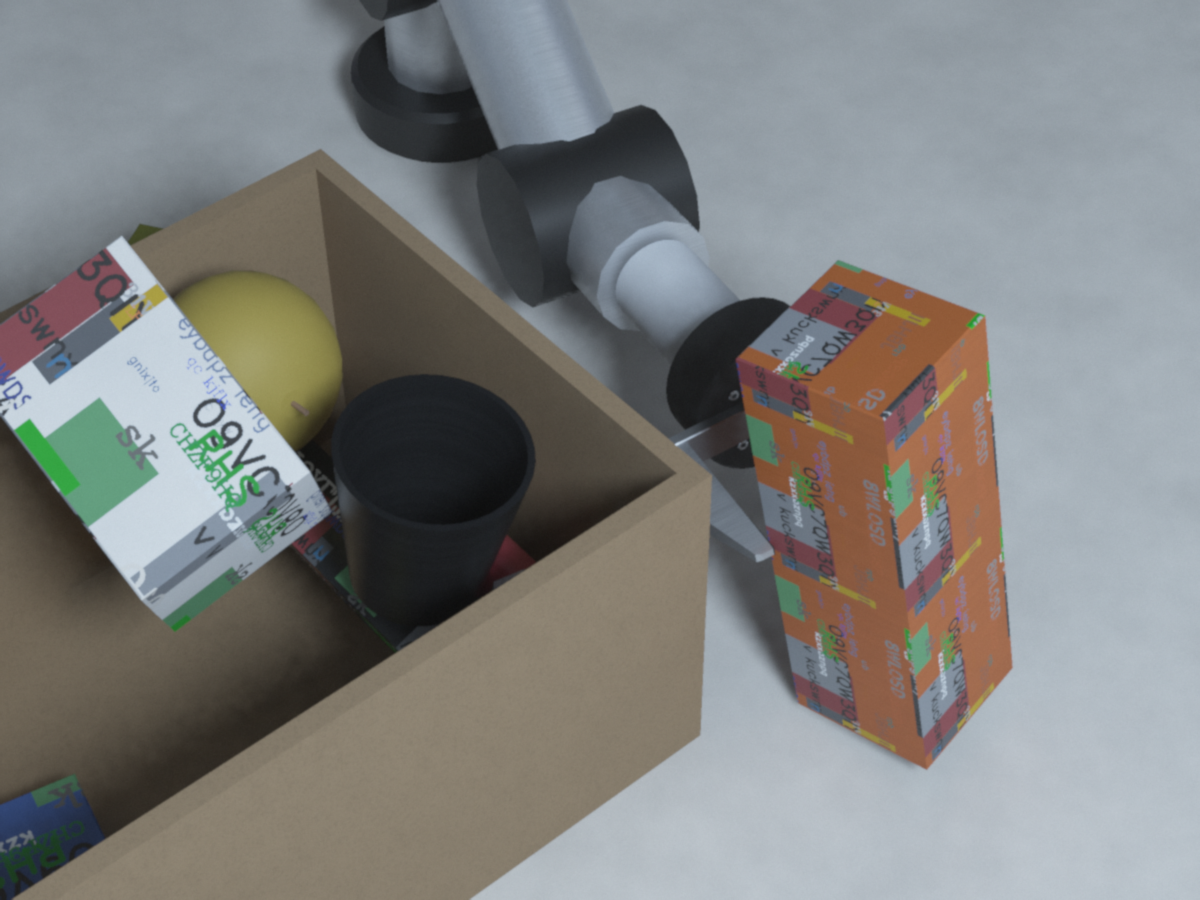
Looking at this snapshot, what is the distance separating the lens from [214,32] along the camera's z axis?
4.454 feet

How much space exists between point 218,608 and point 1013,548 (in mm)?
374

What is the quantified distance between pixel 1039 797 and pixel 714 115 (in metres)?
0.483

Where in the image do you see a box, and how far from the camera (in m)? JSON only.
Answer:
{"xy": [150, 436], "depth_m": 0.856}

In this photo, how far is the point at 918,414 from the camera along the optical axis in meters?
0.851

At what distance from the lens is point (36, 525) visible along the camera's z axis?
1.020 meters

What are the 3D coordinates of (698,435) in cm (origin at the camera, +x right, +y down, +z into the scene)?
(4.3, -0.6, 98.5)

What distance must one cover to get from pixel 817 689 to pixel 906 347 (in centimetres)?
19.8

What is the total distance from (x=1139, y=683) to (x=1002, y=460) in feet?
0.472

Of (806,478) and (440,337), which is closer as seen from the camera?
(806,478)

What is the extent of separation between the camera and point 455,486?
0.938 metres

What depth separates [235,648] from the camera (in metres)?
1.036

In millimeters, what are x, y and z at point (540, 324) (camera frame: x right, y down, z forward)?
(-31, -65, 1184)

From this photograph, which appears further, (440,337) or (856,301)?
(440,337)

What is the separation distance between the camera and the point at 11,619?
1045 mm

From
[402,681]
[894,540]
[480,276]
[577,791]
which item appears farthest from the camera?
[480,276]

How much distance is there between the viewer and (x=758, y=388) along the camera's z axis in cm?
87.3

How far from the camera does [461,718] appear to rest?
860 mm
